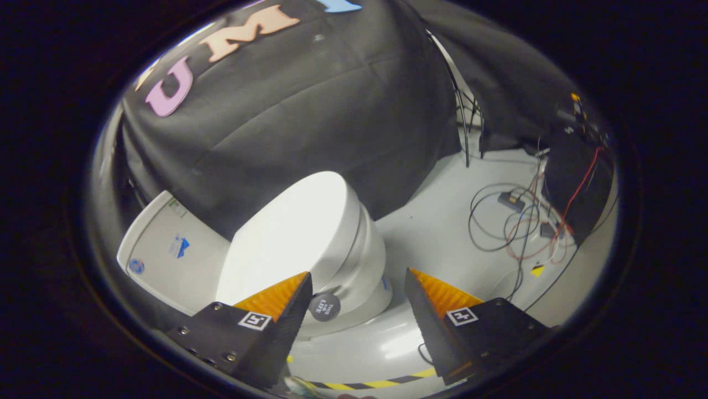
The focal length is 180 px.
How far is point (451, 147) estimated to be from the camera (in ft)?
2.787

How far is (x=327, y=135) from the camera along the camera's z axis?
1.866 ft

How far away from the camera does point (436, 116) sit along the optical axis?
25.65 inches

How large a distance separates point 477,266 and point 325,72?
2.670 feet

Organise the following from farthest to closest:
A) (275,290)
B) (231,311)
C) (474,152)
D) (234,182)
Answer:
(474,152)
(234,182)
(275,290)
(231,311)

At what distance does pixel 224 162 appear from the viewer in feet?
1.735

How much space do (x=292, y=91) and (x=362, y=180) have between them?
0.471m

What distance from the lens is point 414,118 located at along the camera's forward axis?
611 mm

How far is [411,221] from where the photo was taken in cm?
70.7

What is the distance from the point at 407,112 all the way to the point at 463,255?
0.603 metres

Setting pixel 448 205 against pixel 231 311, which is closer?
pixel 231 311

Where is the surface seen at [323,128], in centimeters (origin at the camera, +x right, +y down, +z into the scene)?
(-11.7, -29.9, 55.1)

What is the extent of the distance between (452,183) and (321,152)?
596 millimetres

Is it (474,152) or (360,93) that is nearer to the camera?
(360,93)

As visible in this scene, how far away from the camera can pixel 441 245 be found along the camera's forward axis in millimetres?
540

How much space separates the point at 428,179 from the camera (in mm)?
883

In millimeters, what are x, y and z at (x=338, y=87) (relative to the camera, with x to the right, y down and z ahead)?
(-66, -441, 466)

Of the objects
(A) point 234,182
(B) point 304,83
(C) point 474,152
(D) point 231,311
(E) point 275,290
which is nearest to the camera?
(D) point 231,311

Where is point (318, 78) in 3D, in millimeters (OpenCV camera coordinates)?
(-130, -472, 431)

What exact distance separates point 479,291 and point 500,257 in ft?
0.428

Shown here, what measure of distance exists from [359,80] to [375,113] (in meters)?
0.153

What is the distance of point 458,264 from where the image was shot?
0.443m

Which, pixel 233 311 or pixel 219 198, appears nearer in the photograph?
pixel 233 311
